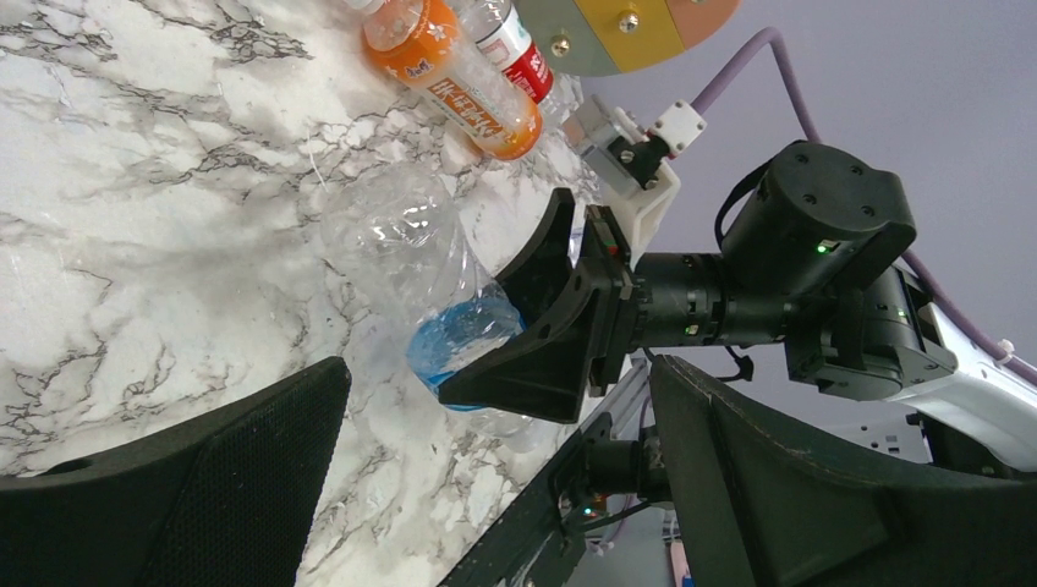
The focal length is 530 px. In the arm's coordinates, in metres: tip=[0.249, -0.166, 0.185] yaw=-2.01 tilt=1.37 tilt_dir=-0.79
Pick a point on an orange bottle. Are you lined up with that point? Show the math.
Orange bottle: pixel (420, 48)
Spot straight below the gripper: (151, 400)
Offset right in the image ≈ 0.101 m
Offset up in the image ≈ 0.248 m
Image right, in the arm's axes = (cos(yaw), sin(yaw)) = (cos(-2.01), sin(-2.01)) = (-0.425, -0.905)
Image up, in the arm's axes = (-sin(yaw), cos(yaw)) = (0.905, -0.425)
Move = offset right × image right + offset up × image up = 0.101 × (-0.425, -0.905) + 0.248 × (0.905, -0.425) = (0.182, -0.197) m
Goal = tip + move = (0.249, -0.166) + (0.182, -0.197) = (0.431, -0.363) m
Distance to move = √(0.182² + (-0.197)²) = 0.268 m
Lined up (within 0.02 m)? 0.268 ≥ 0.02, so no
